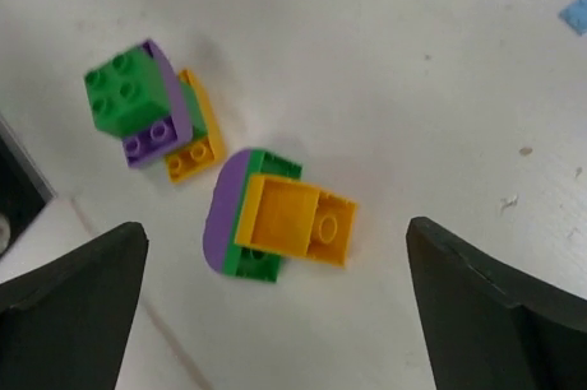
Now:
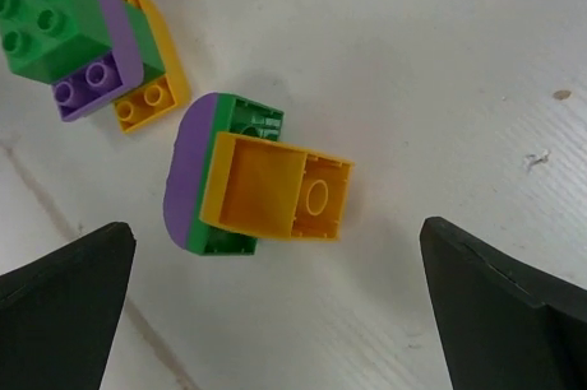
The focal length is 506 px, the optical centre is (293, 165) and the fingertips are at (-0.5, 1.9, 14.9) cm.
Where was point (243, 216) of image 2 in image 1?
[268, 239]
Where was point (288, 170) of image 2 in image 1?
[304, 203]
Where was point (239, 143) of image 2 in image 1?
[267, 182]
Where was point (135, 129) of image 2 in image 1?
[182, 180]
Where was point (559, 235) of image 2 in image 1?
[529, 265]
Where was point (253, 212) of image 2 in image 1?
[276, 236]
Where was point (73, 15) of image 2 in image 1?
[145, 87]
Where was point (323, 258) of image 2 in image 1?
[333, 284]
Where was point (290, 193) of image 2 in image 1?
[306, 221]
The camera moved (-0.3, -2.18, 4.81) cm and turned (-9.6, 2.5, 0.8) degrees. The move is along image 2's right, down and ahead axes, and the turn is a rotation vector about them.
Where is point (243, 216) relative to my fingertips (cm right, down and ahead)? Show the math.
In image 1: (268, 239)
Lens distortion: small
Corrected for the turn = (268, 239) rotated by (9.6, -2.5, -0.8) degrees = (247, 154)
Disparity in y = 154 - 216 = -62 px
Pixels from centre = 154 - 165 = -11 px
Depth = (focal length * move down - pixels from centre * move ahead) / disparity = (506 * (-2.18) - (-11) * 4.81) / (-62) = (-1103.08 - (-52.91)) / (-62) = -1050.17 / (-62) = 16.9 cm
Right of the camera = (x - centre x) * depth / focal length = (243 - 293) * 16.9 / 506 = -1.7 cm
Down from the camera = (y - centre y) * depth / focal length = (216 - 165) * 16.9 / 506 = 1.7 cm
From the fingertips = (right, down, depth) - fingertips = (-1.7, 1.7, 16.9) - (-0.5, 1.9, 14.9) = (-1.2, -0.2, 2.0) cm
Would the fingertips close on that exact spot? maybe
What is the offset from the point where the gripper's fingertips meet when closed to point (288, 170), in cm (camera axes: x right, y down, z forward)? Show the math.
In image 1: (304, 203)
Lens distortion: small
Corrected for the turn = (304, 203) rotated by (9.6, -2.5, -0.8) degrees = (282, 118)
Disparity in y = 118 - 170 = -52 px
Pixels from centre = 118 - 165 = -47 px
Depth = (focal length * move down - pixels from centre * move ahead) / disparity = (506 * (-2.18) - (-47) * 4.81) / (-52) = (-1103.08 - (-226.07)) / (-52) = -877.01 / (-52) = 16.9 cm
Right of the camera = (x - centre x) * depth / focal length = (288 - 293) * 16.9 / 506 = -0.2 cm
Down from the camera = (y - centre y) * depth / focal length = (170 - 165) * 16.9 / 506 = 0.2 cm
From the fingertips = (right, down, depth) - fingertips = (-0.2, 0.2, 16.9) - (-0.5, 1.9, 14.9) = (0.3, -1.7, 2.0) cm
Would the fingertips close on that exact spot? no
